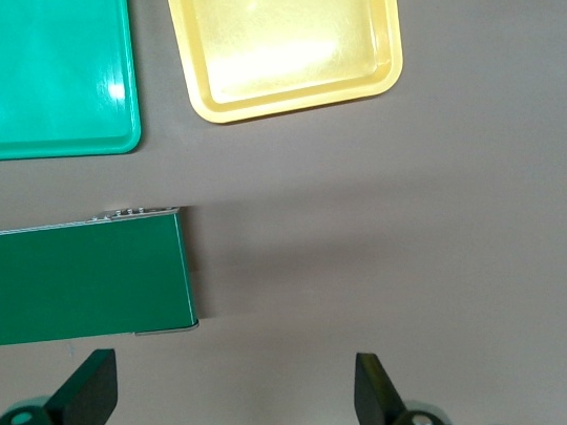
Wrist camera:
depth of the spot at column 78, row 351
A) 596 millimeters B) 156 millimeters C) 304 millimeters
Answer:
A
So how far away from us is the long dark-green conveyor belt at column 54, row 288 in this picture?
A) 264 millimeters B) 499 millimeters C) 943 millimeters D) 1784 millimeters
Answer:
B
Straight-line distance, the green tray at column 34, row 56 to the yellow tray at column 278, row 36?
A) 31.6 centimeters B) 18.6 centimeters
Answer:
A
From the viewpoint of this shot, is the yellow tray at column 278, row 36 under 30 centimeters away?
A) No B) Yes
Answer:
A
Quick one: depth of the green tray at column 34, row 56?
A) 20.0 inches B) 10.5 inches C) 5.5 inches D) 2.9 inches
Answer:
A
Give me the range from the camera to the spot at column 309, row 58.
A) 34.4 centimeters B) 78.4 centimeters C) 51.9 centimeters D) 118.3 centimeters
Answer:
C
